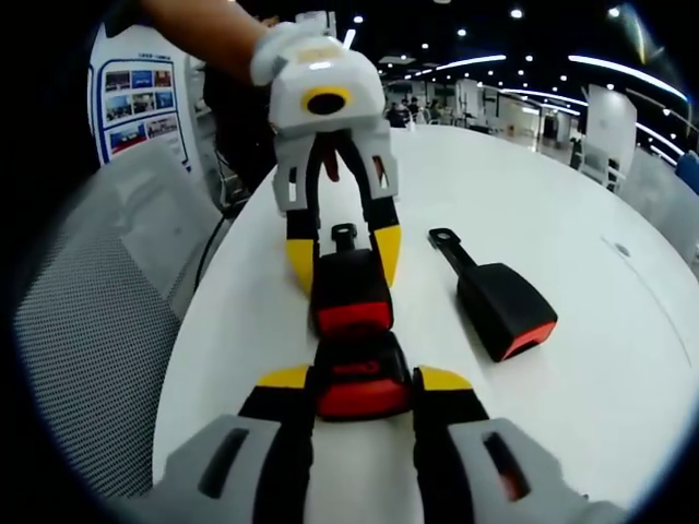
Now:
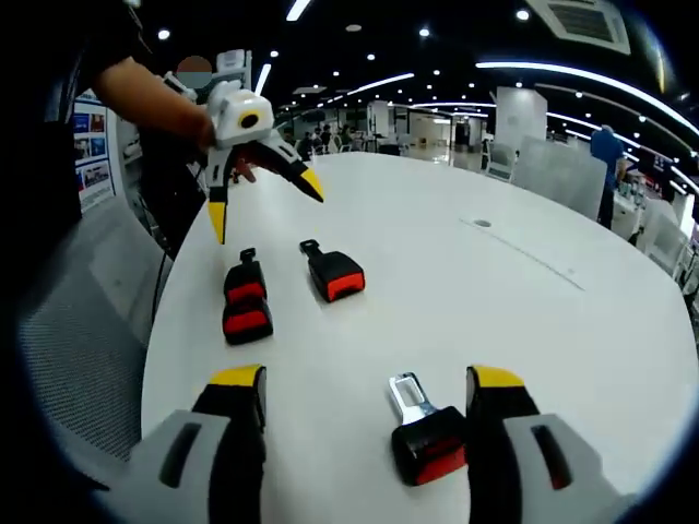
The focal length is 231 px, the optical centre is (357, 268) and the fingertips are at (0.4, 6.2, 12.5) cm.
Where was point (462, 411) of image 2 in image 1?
out of view
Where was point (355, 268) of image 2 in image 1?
[549, 311]
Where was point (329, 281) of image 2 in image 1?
[521, 333]
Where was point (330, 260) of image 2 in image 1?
[507, 287]
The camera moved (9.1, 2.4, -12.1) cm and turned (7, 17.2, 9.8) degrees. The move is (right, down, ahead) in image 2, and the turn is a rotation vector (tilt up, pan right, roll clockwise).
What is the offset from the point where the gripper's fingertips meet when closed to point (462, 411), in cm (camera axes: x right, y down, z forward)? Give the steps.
Same point in image 1: out of view, so can't triangulate
Estimated depth: about 14.2 cm
Right of the camera: about 8.2 cm
Down from the camera: about 11.2 cm
Offset = (right, down, depth) - fingertips = (8.2, 11.2, 14.2) - (0.4, 6.2, 12.5) = (7.8, 5.0, 1.7) cm
Would the fingertips close on that exact spot? no
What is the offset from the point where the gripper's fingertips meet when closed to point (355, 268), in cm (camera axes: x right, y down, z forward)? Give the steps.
Same point in image 1: (549, 311)
Lens distortion: too large to triangulate
Estimated depth: about 25.5 cm
Right of the camera = (x - centre x) * depth / focal length = (355 - 357) * 25.5 / 231 = -0.2 cm
Down from the camera = (y - centre y) * depth / focal length = (268 - 268) * 25.5 / 231 = 0.0 cm
Offset = (right, down, depth) - fingertips = (-0.2, 0.0, 25.5) - (0.4, 6.2, 12.5) = (-0.6, -6.2, 13.0) cm
Would the fingertips close on that exact spot? no
